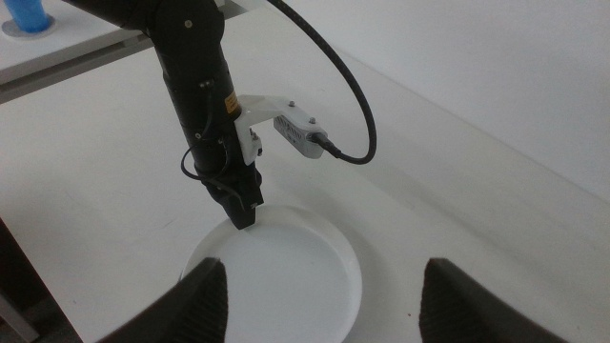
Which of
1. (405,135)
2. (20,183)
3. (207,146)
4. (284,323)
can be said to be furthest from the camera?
(405,135)

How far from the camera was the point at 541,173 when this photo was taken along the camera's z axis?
0.63 m

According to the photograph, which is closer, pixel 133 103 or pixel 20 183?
pixel 20 183

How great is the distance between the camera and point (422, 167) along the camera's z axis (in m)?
0.62

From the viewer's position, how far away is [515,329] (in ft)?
0.26

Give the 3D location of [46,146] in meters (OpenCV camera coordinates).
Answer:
(-0.367, -0.035, 0.615)

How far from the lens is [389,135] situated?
2.181ft

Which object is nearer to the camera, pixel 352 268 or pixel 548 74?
pixel 352 268

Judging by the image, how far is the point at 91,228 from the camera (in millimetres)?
527

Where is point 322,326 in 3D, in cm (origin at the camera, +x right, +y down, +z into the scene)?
(1.8, 16.4, 45.4)

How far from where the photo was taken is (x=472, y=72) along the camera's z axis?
0.66 m

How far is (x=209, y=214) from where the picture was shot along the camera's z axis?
0.55m

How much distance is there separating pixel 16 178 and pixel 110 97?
189 mm

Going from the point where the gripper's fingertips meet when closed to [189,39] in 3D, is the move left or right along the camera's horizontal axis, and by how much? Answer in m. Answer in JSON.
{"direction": "left", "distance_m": 0.094}

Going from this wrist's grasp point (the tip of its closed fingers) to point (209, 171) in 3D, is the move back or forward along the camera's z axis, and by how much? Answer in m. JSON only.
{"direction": "forward", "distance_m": 0.293}

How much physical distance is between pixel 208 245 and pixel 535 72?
48.6 cm

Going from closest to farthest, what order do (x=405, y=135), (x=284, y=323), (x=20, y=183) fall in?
(x=284, y=323) → (x=20, y=183) → (x=405, y=135)

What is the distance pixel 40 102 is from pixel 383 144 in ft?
1.76

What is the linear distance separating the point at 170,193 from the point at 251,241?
0.13m

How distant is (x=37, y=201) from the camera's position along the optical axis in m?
0.55

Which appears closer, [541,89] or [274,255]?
[274,255]

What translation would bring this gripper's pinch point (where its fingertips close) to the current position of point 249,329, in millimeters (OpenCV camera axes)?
(-65, 133, 331)

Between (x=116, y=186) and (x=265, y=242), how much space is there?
0.22m

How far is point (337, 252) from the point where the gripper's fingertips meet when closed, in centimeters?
40.1

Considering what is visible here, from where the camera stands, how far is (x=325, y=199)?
57.4cm

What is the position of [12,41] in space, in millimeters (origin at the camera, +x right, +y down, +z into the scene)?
(-528, -233, 779)

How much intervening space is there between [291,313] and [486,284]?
0.23 metres
